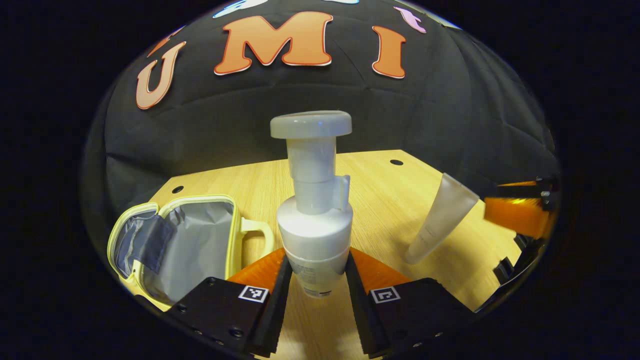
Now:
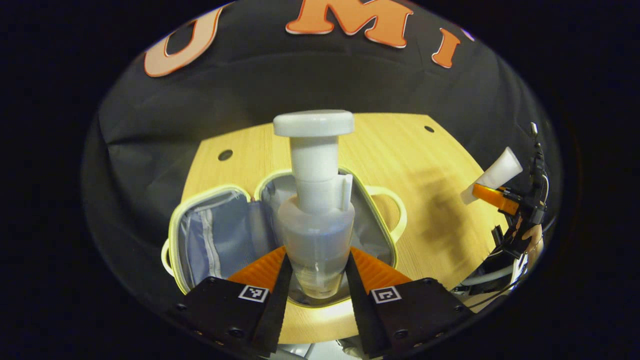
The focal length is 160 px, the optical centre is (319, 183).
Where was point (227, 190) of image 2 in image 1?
[153, 208]
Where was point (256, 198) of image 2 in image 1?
[161, 217]
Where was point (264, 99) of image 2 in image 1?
[208, 141]
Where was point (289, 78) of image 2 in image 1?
[224, 121]
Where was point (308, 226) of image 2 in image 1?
moved
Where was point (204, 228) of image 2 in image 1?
[135, 232]
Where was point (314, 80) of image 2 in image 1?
[245, 121]
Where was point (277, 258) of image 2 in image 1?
on the gripper
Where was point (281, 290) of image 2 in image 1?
on the gripper
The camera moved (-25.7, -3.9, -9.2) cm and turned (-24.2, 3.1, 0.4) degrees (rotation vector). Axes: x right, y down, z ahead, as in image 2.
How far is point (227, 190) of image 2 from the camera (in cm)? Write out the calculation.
In image 1: (153, 208)
Lens distortion: too large to triangulate
Depth ~ 33.0 cm
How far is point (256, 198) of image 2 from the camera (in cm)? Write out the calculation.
In image 1: (161, 217)
Lens distortion: too large to triangulate
Depth ~ 31.8 cm
